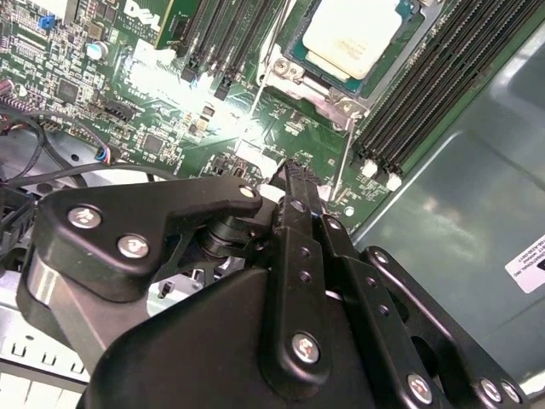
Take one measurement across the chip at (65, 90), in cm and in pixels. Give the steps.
Actual span ≈ 1.2 cm
Edges: (58, 87), (77, 96)
Apparent span = √((77 - 58)² + (96 - 87)²) = 21 px
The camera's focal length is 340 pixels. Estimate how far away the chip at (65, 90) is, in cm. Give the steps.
Depth = focal length · actual span / apparent span = 340 · 1.2 / 21 = 19.4 cm
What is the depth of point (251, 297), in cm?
7.7
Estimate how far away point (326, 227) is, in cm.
12.8
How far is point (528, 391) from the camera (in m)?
0.116
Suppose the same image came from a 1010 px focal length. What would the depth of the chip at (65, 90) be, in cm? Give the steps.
Depth = focal length · actual span / apparent span = 1010 · 1.2 / 21 = 57.7 cm
